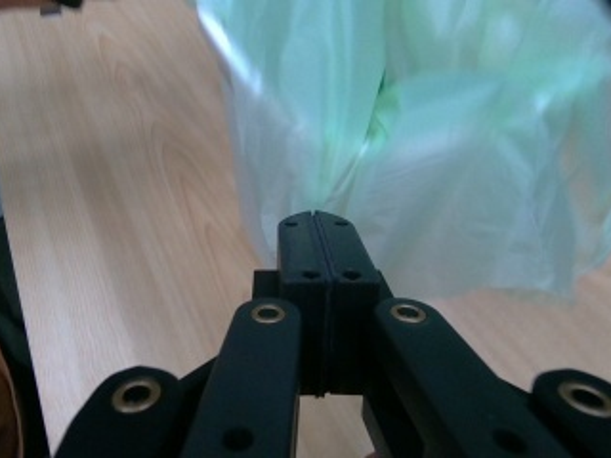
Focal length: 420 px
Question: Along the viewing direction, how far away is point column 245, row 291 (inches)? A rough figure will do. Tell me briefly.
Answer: The distance between the lens and point column 245, row 291 is 10 in.

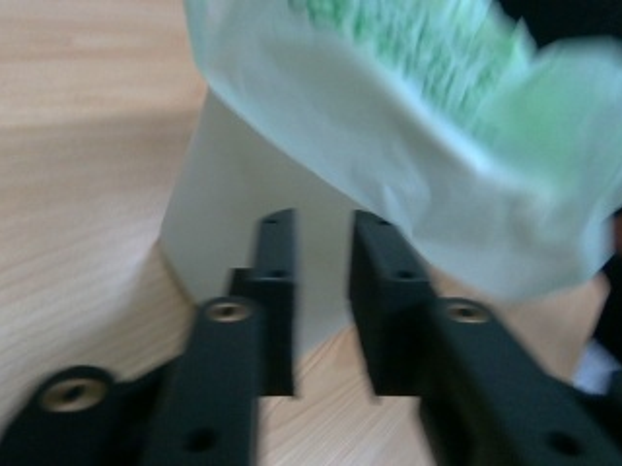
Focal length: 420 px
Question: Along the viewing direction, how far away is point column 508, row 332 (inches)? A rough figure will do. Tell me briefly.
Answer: The distance between the lens and point column 508, row 332 is 3 in.

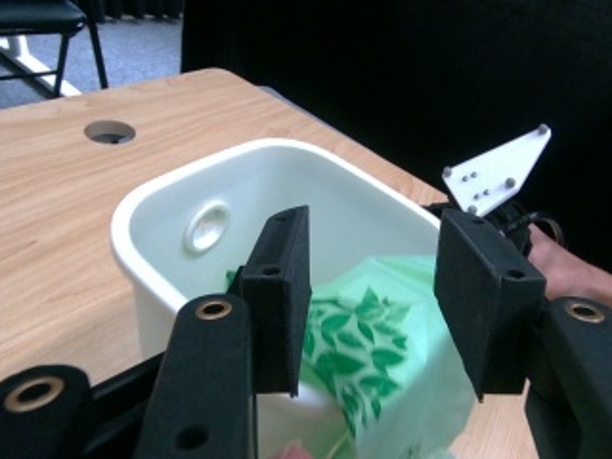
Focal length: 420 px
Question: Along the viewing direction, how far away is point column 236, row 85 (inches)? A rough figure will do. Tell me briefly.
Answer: The distance between the lens and point column 236, row 85 is 24 in.

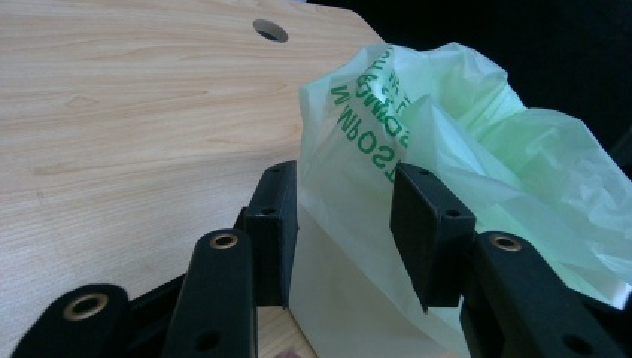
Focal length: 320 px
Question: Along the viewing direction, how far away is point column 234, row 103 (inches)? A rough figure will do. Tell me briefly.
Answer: The distance between the lens and point column 234, row 103 is 12 in.

